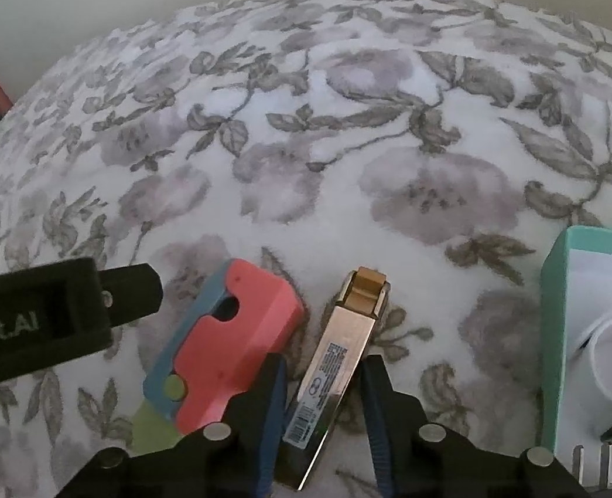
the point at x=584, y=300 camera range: 4in.
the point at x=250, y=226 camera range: 7in.
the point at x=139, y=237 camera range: 8in.
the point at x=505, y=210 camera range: 6in.
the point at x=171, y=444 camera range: 5in.
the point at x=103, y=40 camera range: 20in.
